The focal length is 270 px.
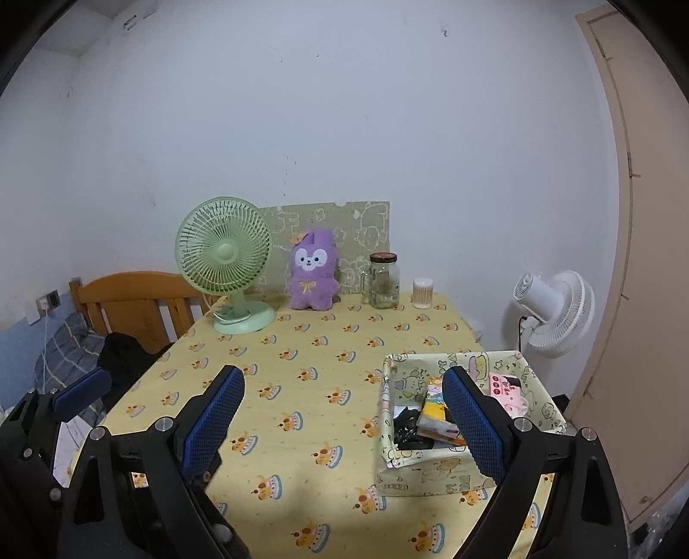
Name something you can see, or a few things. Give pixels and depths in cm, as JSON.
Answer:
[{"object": "purple plush toy", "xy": [312, 272], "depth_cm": 69.7}]

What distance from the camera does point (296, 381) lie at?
442mm

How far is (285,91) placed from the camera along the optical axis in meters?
0.600

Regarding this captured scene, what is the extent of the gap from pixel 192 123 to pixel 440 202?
0.834 m

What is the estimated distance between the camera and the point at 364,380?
0.436 m

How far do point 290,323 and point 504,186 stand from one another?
30.28 inches

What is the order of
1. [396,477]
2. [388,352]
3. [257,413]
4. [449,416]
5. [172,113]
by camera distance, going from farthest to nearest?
[172,113], [388,352], [257,413], [449,416], [396,477]

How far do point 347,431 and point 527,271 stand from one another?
2.718 ft

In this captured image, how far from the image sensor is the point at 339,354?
51.5 centimetres

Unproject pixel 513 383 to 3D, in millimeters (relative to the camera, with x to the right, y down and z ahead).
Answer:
(202, 103, 254)

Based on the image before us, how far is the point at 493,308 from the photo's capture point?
0.827 metres

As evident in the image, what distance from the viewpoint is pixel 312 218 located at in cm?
74.7

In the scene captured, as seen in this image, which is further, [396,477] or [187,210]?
[187,210]

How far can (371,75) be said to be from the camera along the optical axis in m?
0.577

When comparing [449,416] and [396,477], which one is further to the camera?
[449,416]

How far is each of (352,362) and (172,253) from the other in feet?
2.403

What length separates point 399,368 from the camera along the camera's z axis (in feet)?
1.080

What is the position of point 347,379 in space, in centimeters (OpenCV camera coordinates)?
(0.8, 14.3, 44.4)
